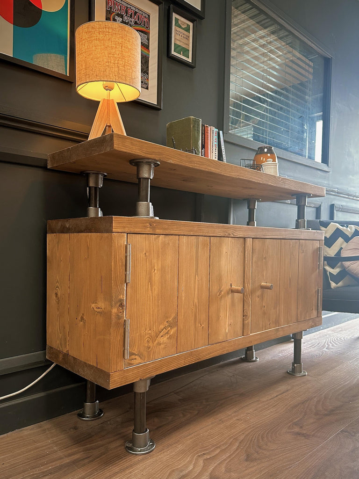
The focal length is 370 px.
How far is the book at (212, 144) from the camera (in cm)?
157.8
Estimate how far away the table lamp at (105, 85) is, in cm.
113.6
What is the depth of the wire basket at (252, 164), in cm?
183.9
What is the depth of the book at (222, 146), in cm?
165.0
